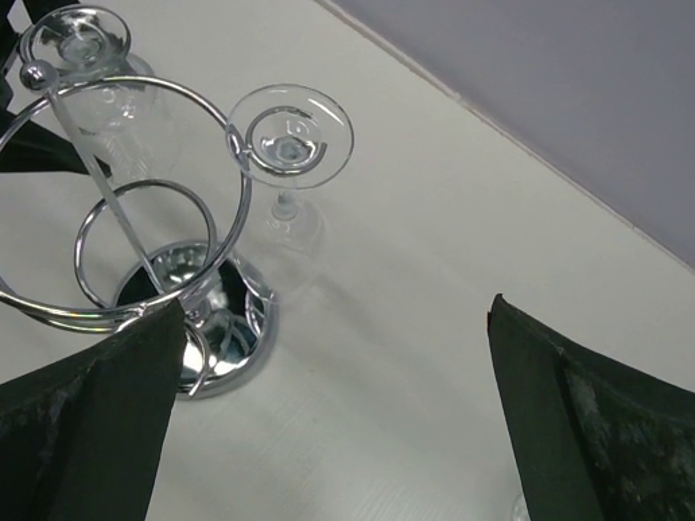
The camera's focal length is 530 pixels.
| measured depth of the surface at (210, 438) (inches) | 17.6 |
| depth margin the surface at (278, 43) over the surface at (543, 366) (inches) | 20.9 |
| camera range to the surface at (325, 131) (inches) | 11.6 |
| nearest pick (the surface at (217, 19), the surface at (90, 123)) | surface at (90, 123) |
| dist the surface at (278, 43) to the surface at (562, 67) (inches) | 13.0 |
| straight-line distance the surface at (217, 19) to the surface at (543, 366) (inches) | 25.7 |
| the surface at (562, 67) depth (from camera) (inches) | 20.1 |
